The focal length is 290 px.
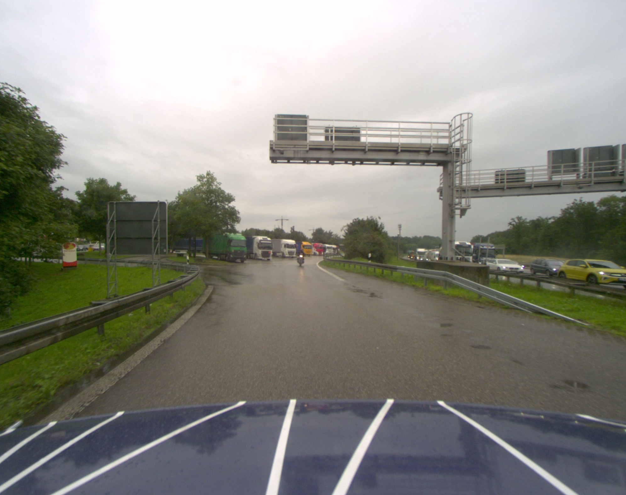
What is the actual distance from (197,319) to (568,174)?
77.6ft

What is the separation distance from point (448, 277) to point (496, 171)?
46.9 ft

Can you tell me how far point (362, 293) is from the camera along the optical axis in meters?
11.1

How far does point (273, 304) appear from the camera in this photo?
9.08 m

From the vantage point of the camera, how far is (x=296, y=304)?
888 cm

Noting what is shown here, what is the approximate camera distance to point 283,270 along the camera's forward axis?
23930mm

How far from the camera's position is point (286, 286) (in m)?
13.3

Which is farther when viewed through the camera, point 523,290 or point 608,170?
point 608,170

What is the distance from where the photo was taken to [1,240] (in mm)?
4603

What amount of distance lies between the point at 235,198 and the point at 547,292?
3062 cm

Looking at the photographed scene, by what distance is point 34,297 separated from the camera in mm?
6251

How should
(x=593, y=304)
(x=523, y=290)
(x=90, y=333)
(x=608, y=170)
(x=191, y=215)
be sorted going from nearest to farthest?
(x=90, y=333), (x=593, y=304), (x=523, y=290), (x=608, y=170), (x=191, y=215)

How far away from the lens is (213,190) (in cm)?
3320

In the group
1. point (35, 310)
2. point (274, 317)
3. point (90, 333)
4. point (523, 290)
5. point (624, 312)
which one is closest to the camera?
point (90, 333)

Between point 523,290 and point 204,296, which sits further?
point 523,290

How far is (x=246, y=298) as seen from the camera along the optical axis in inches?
401

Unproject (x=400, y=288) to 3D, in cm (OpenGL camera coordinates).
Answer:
(368, -175, -1256)

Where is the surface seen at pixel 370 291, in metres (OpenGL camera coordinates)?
(2.21, -1.78, -11.59)

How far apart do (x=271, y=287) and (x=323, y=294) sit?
331 centimetres

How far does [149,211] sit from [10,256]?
745cm

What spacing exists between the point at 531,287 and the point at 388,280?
6.36m

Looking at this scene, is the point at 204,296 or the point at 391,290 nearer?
the point at 204,296

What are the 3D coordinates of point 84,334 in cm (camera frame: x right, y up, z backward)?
(-331, -126, -389)
